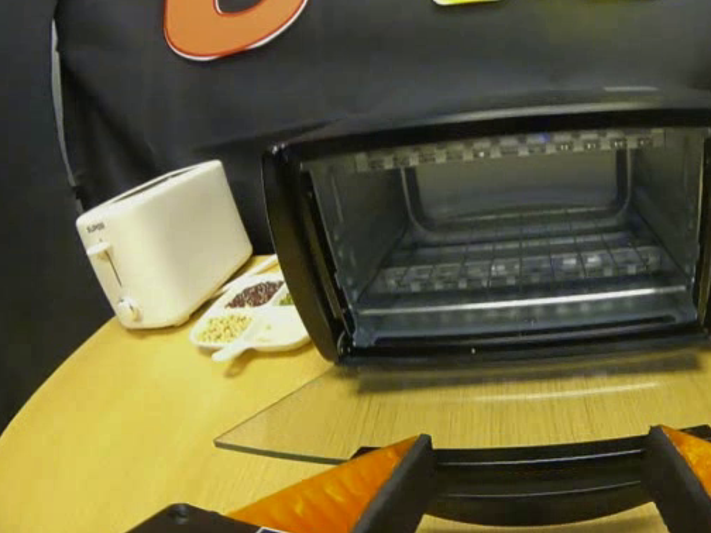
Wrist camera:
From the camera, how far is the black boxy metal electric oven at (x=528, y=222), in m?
0.454

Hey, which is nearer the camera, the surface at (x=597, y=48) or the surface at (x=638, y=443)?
surface at (x=638, y=443)

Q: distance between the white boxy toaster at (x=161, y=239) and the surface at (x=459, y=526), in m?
0.444

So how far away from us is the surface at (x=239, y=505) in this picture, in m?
0.261

